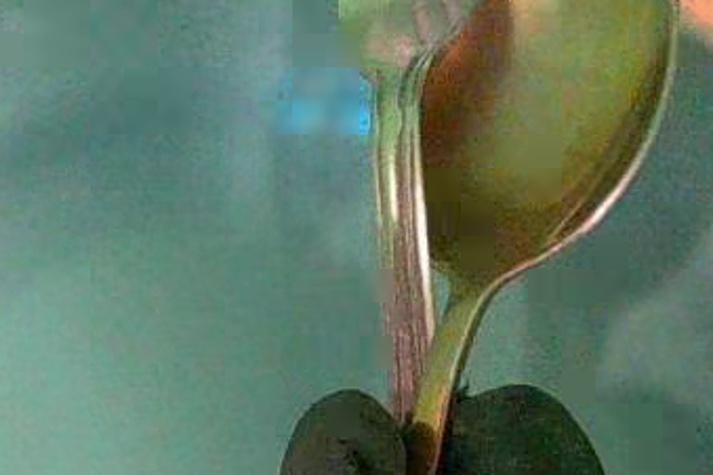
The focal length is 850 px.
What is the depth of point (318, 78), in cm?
15.0
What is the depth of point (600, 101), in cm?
10.7
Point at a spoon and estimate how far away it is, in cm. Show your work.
Location: (543, 101)
Edges: (425, 157), (594, 227)
Span in the image = √((594 - 425)² + (227 - 157)²) = 183 px
True span ≈ 2.4 cm
Distance from the camera = focal length · true span / span in the image = 850 · 2.4 / 183 = 11.1 cm
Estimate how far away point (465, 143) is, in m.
0.111
